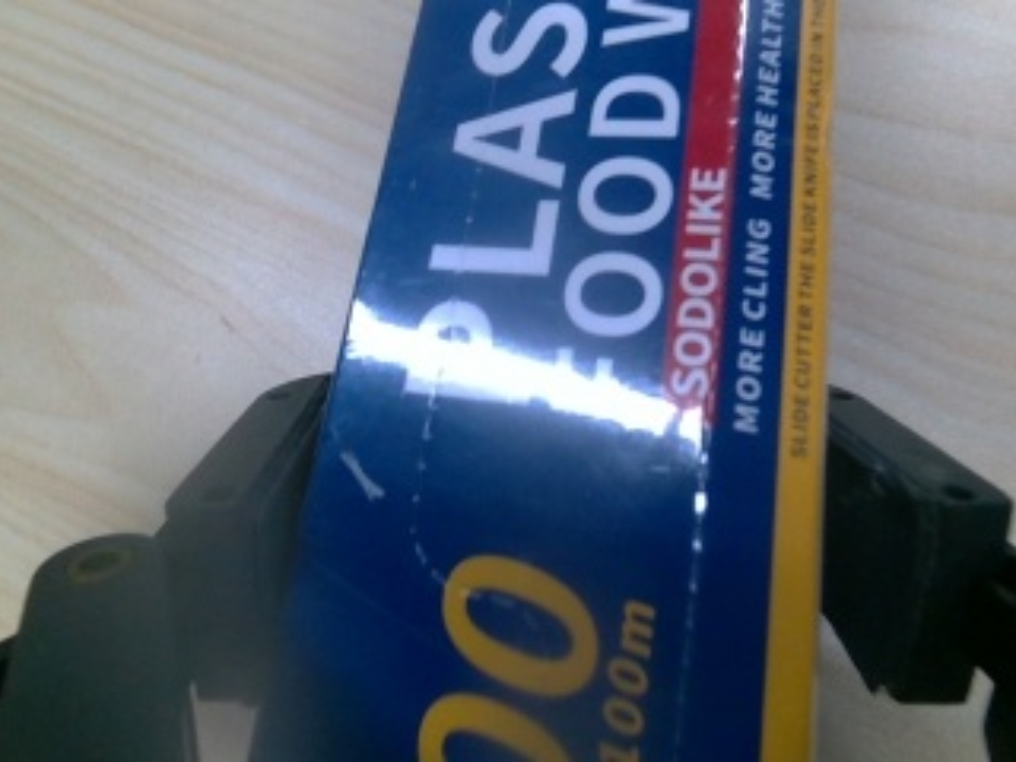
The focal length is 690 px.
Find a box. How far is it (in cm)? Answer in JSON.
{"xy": [550, 608], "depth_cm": 6.7}
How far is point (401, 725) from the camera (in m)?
0.067
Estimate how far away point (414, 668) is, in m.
0.068
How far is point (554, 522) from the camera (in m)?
0.069
